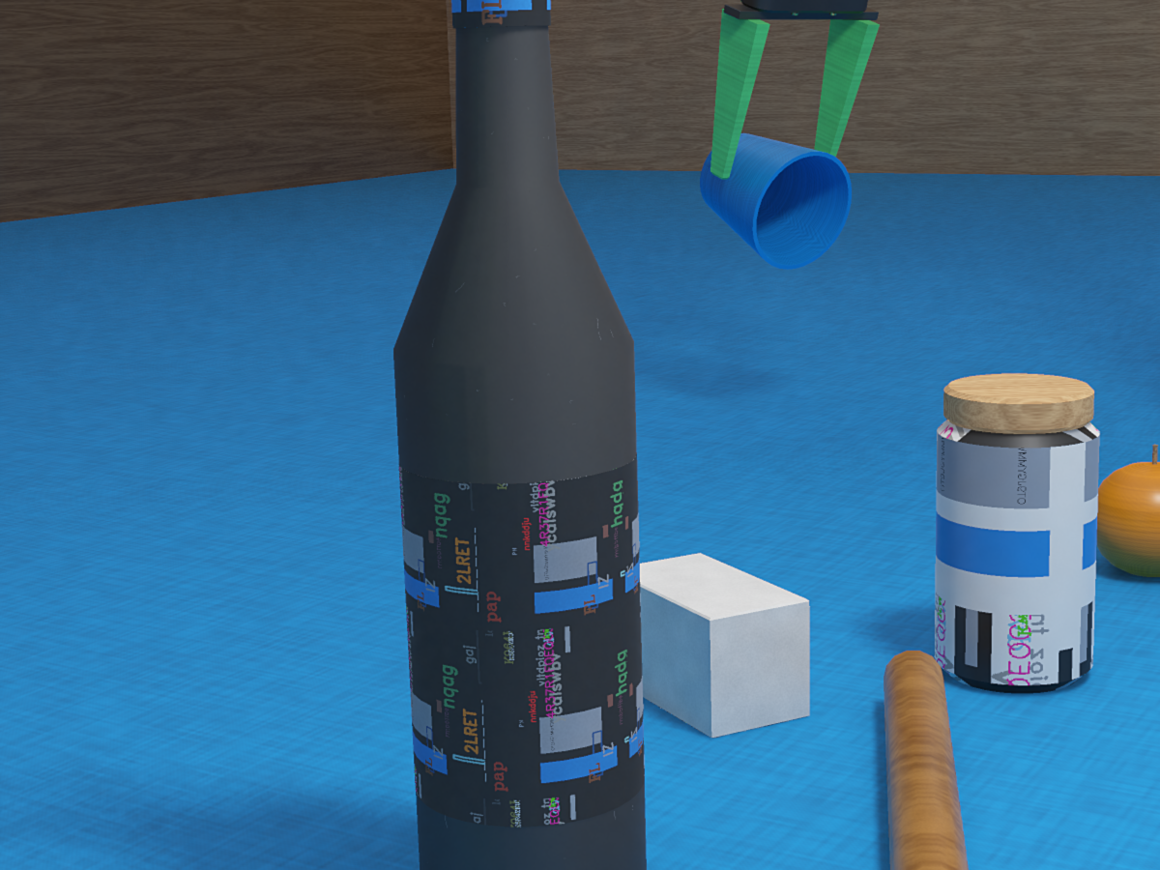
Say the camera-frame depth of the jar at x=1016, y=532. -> 772 mm.
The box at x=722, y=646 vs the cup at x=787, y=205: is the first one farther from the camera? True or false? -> False.
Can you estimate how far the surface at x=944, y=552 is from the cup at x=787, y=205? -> 592 mm.
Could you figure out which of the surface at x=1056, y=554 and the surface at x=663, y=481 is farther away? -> The surface at x=663, y=481.
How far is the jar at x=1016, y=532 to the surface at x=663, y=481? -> 443 mm.
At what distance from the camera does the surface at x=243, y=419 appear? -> 1446 mm.
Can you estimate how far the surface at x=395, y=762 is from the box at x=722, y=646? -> 139 mm.
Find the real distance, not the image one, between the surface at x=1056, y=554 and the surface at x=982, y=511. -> 35 mm.
